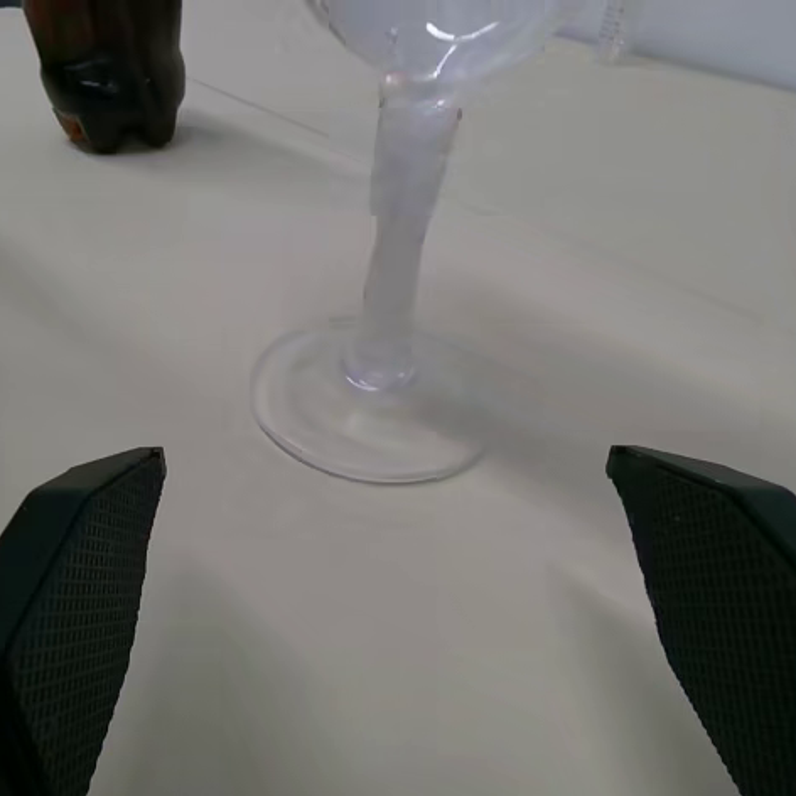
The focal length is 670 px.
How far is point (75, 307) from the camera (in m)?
0.22
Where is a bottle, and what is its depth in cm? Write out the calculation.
Location: (113, 75)
Opposite edges: (43, 76), (184, 76)
Span in the image = 184 − 43 = 141 px
Physical span ≈ 6.4 cm
Distance from the camera = focal length × physical span ÷ span in the image = 670 × 6.4 ÷ 141 = 30.4 cm
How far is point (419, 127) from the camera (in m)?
0.13
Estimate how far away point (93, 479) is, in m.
0.08
